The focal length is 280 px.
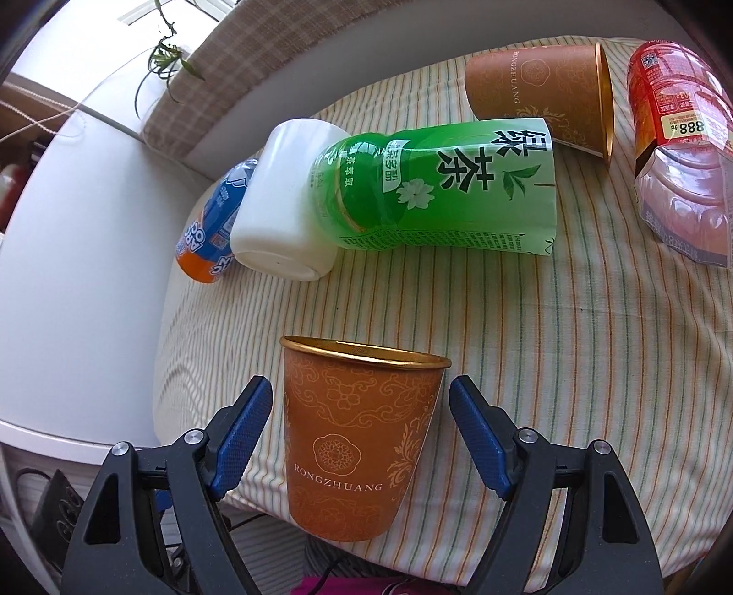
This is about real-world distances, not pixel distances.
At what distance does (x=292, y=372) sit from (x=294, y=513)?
0.222ft

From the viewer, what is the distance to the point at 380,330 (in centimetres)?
15.5

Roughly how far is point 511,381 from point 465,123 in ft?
0.373

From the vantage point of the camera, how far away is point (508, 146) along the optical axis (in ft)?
0.248

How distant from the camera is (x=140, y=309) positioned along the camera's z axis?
41.5cm

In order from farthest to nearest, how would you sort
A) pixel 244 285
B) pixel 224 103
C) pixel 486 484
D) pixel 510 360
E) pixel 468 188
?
pixel 224 103, pixel 244 285, pixel 510 360, pixel 468 188, pixel 486 484

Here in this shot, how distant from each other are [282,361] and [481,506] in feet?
0.510

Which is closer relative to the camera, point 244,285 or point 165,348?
point 244,285

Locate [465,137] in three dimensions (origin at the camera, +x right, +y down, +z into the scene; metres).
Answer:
(0.039, -0.063, 0.087)

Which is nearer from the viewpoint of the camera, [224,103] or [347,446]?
[347,446]

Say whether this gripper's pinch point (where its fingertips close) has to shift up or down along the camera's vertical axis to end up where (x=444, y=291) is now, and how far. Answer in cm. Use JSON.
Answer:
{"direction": "up", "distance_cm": 4.3}

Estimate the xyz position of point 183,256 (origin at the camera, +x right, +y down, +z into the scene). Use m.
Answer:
(-0.171, -0.046, 0.231)

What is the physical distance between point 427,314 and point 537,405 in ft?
0.236

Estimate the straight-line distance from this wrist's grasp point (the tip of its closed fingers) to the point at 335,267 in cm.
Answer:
8.7

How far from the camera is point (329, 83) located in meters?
0.316

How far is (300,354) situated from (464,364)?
0.253 ft

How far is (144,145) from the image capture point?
394 mm

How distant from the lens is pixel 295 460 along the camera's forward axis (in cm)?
9.4

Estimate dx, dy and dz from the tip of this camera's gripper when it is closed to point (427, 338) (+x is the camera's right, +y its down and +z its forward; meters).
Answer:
(0.032, -0.020, 0.010)

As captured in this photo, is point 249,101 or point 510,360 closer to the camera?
point 510,360

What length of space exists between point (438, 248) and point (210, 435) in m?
0.137

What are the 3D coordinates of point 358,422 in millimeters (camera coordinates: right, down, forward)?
(-1, 37, 84)

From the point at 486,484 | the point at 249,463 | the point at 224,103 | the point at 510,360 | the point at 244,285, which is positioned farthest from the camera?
the point at 224,103

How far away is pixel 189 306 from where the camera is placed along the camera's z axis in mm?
312

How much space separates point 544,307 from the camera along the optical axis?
4.31 inches

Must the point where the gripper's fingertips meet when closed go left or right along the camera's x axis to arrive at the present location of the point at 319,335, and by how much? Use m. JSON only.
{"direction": "left", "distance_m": 0.028}

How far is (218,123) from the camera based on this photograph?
384mm
